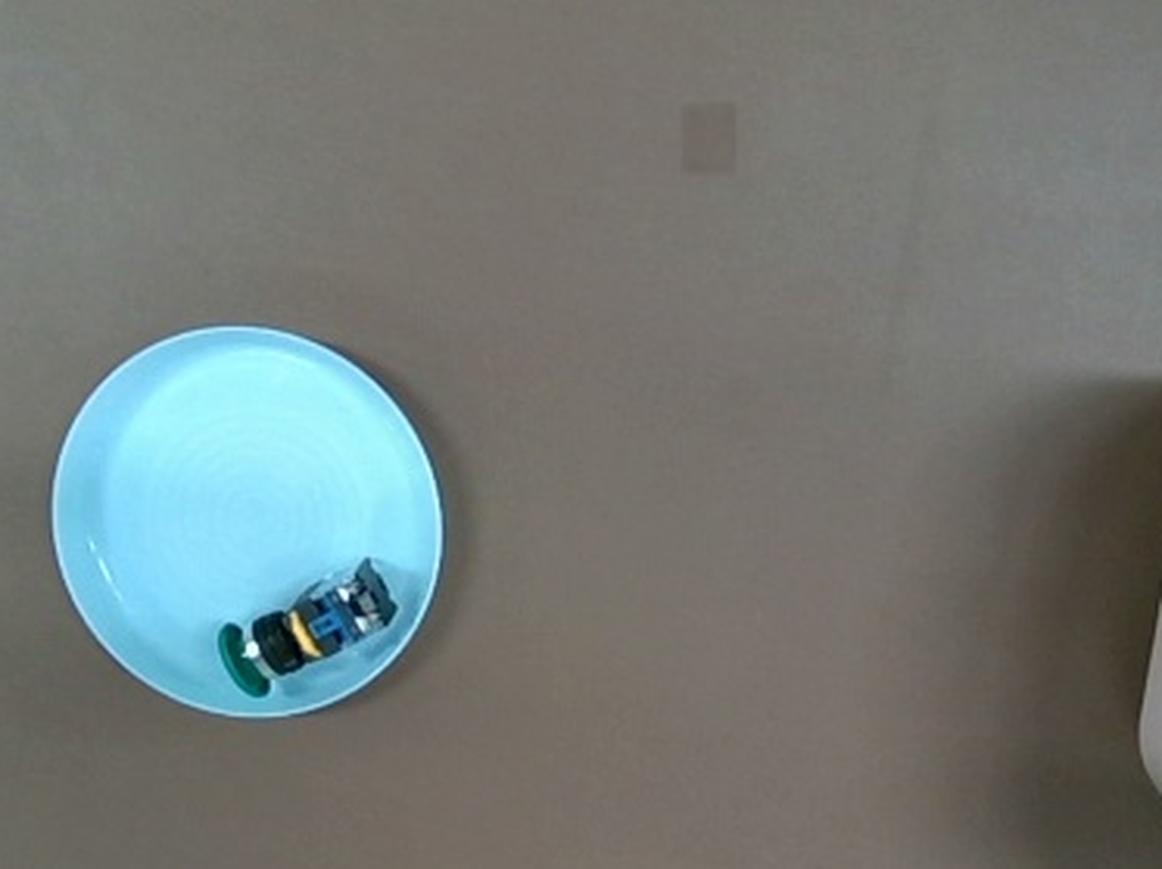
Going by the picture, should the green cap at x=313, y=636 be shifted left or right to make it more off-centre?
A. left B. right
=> A
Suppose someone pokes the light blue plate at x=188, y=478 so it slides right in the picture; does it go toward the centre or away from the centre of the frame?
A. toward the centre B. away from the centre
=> A
